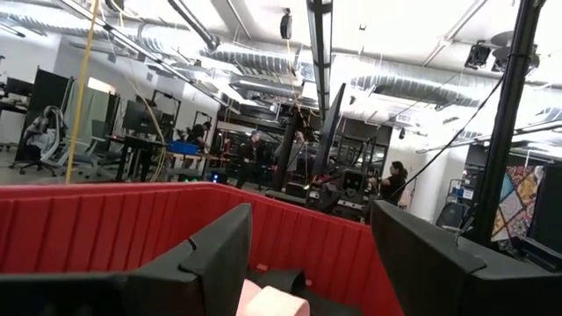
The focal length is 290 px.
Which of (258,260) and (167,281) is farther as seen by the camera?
(258,260)

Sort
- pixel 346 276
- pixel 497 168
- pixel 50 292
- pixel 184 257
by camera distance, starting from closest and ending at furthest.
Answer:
pixel 50 292 < pixel 184 257 < pixel 346 276 < pixel 497 168

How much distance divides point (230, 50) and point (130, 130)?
79.34 inches

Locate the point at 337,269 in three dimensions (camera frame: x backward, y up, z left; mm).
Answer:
(-528, -201, -101)

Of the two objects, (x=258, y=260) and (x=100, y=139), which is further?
(x=100, y=139)

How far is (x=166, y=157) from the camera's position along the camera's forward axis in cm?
450.6

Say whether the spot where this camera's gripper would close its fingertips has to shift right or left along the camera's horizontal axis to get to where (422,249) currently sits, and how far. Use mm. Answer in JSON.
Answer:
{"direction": "right", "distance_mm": 26}

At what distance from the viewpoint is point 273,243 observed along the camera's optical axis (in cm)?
57.6

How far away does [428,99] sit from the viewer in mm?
4448

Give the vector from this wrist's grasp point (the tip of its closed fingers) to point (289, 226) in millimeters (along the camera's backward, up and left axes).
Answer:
(-460, -113, -2)

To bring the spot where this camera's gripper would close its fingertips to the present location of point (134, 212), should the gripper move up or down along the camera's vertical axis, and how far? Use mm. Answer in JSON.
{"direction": "down", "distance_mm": 54}

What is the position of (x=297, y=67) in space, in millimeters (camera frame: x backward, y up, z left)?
(-4612, 1521, -227)

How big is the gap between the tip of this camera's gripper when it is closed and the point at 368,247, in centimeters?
45.2

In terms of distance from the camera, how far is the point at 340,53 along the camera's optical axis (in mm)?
4409

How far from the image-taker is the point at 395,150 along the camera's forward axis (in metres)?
5.472

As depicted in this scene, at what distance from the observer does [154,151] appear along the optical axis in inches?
169.51

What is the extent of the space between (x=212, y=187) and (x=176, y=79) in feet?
18.695

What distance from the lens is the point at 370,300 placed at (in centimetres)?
49.7

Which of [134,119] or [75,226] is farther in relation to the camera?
[134,119]

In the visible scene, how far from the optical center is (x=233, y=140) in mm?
5990

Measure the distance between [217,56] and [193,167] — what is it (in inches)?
80.71

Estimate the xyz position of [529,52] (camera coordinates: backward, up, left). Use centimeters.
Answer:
(-68.9, 26.6, -60.4)

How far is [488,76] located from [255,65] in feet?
11.539

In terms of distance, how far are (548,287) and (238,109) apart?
20.249 ft

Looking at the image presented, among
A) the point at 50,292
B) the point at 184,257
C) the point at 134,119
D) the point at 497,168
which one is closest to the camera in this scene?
the point at 50,292

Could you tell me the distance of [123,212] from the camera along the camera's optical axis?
1.221ft

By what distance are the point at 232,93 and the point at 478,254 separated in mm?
6122
